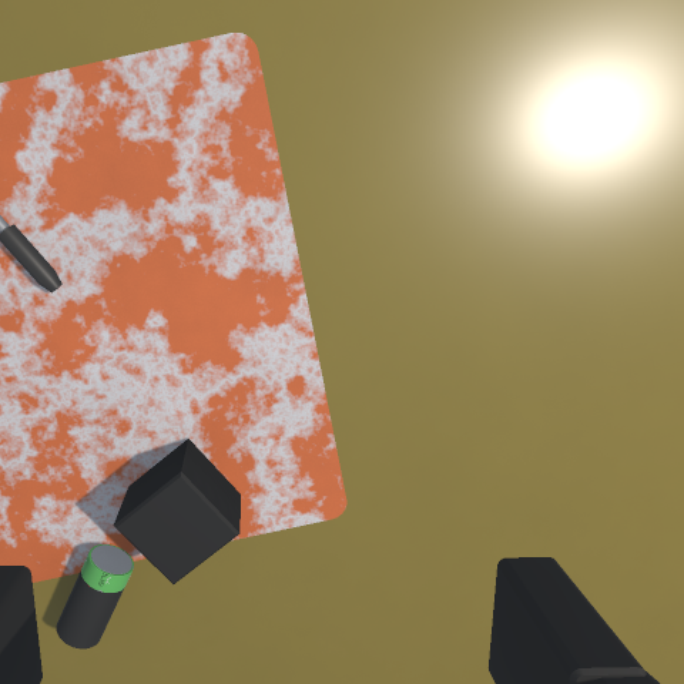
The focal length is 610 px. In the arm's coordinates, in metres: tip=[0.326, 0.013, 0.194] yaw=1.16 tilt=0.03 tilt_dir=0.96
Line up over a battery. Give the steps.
Battery: pixel (94, 596)
Where the gripper would land: (249, 312)
Offset right in the picture ≈ -0.085 m
Offset up in the picture ≈ -0.147 m
Picture right, in the arm's axes = (cos(yaw), sin(yaw)) = (cos(1.16), sin(1.16)) = (0.399, 0.917)
Picture up, in the arm's axes = (-sin(yaw), cos(yaw)) = (-0.917, 0.399)
Move = offset right × picture right + offset up × picture up = -0.085 × (0.399, 0.917) + (-0.147) × (-0.917, 0.399) = (0.101, -0.137) m
New position = tip + move = (0.326, 0.013) + (0.101, -0.137) = (0.427, -0.124) m
Distance to move = √(0.101² + (-0.137)²) = 0.170 m
Lined up already (within 0.02 m)? 0.170 ≥ 0.02, so no
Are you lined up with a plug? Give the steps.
Plug: pixel (13, 240)
Where the gripper would land: (249, 312)
Offset right in the picture ≈ -0.113 m
Offset up in the picture ≈ 0.040 m
Picture right, in the arm's axes = (cos(yaw), sin(yaw)) = (cos(1.16), sin(1.16)) = (0.399, 0.917)
Picture up, in the arm's axes = (-sin(yaw), cos(yaw)) = (-0.917, 0.399)
Move = offset right × picture right + offset up × picture up = -0.113 × (0.399, 0.917) + 0.040 × (-0.917, 0.399) = (-0.082, -0.088) m
New position = tip + move = (0.326, 0.013) + (-0.082, -0.088) = (0.244, -0.075) m
Distance to move = √((-0.082)² + (-0.088)²) = 0.120 m
Lined up (within 0.02 m)? 0.120 ≥ 0.02, so no
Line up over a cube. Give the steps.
Cube: pixel (180, 512)
Where the gripper would land: (249, 312)
Offset right in the picture ≈ -0.035 m
Offset up in the picture ≈ -0.089 m
Picture right, in the arm's axes = (cos(yaw), sin(yaw)) = (cos(1.16), sin(1.16)) = (0.399, 0.917)
Picture up, in the arm's axes = (-sin(yaw), cos(yaw)) = (-0.917, 0.399)
Move = offset right × picture right + offset up × picture up = -0.035 × (0.399, 0.917) + (-0.089) × (-0.917, 0.399) = (0.068, -0.068) m
New position = tip + move = (0.326, 0.013) + (0.068, -0.068) = (0.394, -0.055) m
Distance to move = √(0.068² + (-0.068)²) = 0.096 m
Lined up already (within 0.02 m)? 0.096 ≥ 0.02, so no
